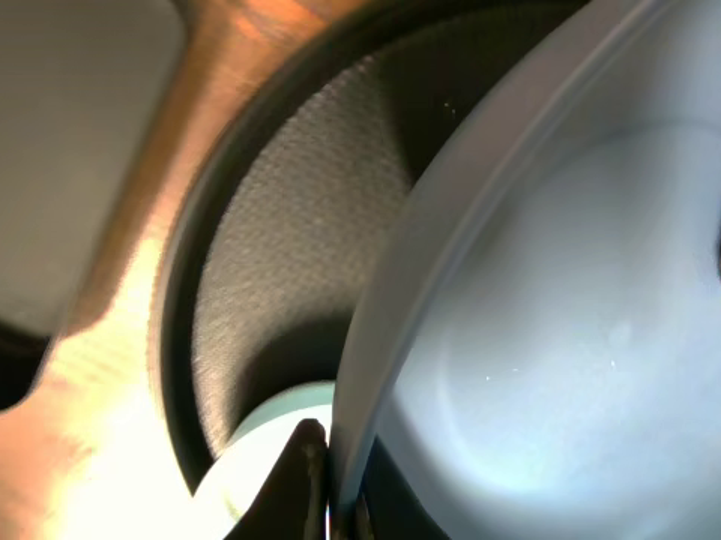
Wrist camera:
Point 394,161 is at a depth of 22 cm.
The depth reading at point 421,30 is 20 cm.
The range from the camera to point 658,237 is 13 cm.
